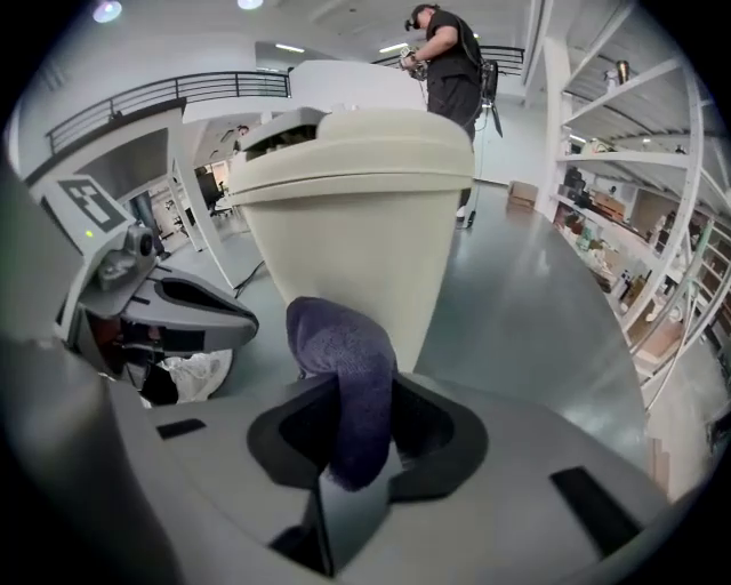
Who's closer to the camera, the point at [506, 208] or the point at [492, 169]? The point at [506, 208].
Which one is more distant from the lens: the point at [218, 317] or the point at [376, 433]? The point at [218, 317].
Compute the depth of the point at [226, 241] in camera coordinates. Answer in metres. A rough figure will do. 1.2 m.
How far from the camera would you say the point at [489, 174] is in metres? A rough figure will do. 3.7 m.
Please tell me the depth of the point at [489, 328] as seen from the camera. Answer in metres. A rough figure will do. 0.4 m.
